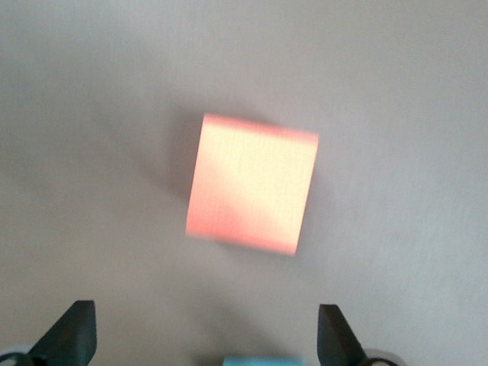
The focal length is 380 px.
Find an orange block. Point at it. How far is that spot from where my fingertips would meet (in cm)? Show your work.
Where the fingertips would meet: pixel (207, 322), depth ≈ 16.4 cm
Orange block: pixel (253, 173), depth ≈ 19.0 cm
Ahead = object depth − fingertip depth = 19.0 − 16.4 = 2.6 cm
Right of the fingertips ≈ 2.1 cm
Down from the fingertips ≈ -6.6 cm
Total distance = √(ahead² + right² + down²) = √(2.6² + 2.1² + (-6.6)²) = 7.4 cm
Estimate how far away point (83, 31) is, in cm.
24.0
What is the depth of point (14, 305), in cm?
26.4
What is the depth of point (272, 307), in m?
0.265
